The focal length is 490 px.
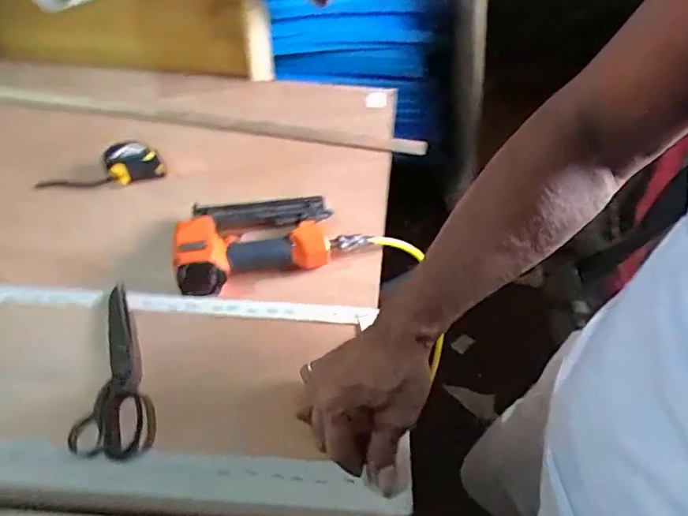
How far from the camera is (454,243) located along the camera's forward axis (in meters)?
0.39

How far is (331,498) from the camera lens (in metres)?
0.39

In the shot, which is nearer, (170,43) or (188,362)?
(188,362)

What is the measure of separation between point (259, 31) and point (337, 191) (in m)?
0.61

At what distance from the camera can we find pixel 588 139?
35.3 cm

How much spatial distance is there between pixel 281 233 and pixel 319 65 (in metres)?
0.78

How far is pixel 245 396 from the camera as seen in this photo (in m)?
0.46

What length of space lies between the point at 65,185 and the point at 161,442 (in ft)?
1.64

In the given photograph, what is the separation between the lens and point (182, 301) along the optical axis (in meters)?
0.52

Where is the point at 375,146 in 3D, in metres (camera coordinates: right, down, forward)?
(0.055, -0.198, 0.860)

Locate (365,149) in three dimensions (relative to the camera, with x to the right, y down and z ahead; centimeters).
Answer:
(3.8, -19.0, 85.2)

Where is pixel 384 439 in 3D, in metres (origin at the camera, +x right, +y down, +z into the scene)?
(0.031, 0.140, 0.374)

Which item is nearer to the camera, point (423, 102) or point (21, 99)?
point (21, 99)

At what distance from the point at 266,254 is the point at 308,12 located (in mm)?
841

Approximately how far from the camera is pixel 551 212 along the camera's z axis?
1.201ft

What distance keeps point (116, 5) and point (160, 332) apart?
78.2cm

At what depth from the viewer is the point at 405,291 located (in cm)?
39.2

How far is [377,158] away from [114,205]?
428 millimetres

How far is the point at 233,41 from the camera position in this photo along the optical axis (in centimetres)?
109.3

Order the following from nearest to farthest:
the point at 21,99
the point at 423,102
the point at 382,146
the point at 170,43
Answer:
the point at 382,146, the point at 21,99, the point at 170,43, the point at 423,102

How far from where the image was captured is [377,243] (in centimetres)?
66.9

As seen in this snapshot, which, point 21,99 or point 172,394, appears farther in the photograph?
point 21,99

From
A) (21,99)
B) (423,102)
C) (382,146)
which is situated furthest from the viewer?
(423,102)
